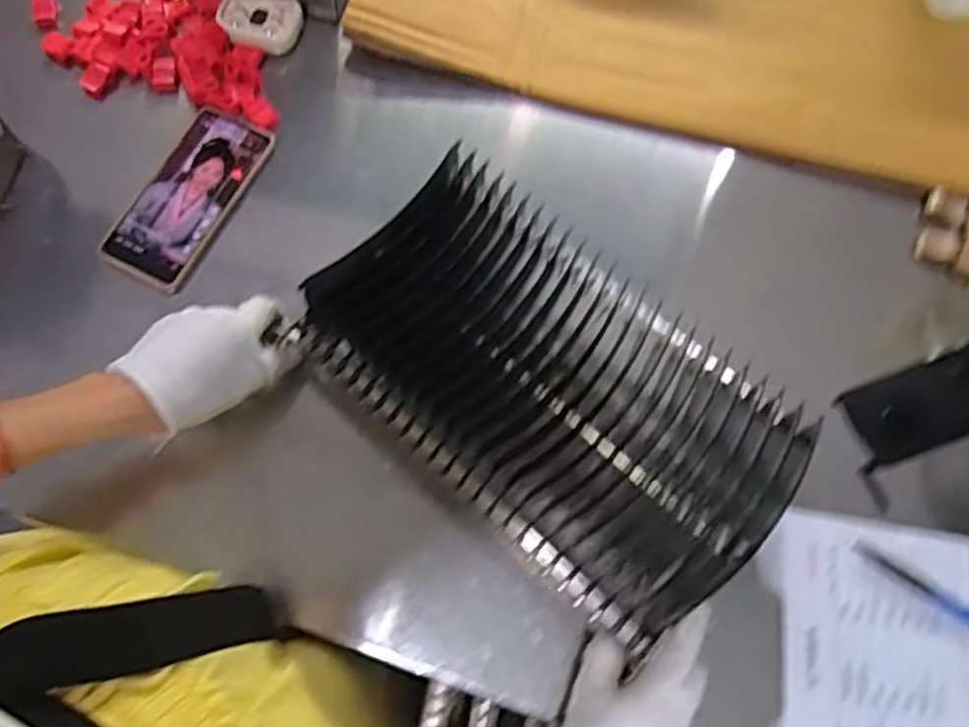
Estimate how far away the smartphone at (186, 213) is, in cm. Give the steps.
Edges: (243, 121), (133, 276)
Real size across the line of sight ≈ 15.7 cm
Size in pixels = √((243 − 133)² + (276 − 121)²) = 190 px
Focal length ≈ 740 px
Distance from the camera = focal length × real size ÷ size in pixels = 740 × 15.7 ÷ 190 = 61.1 cm
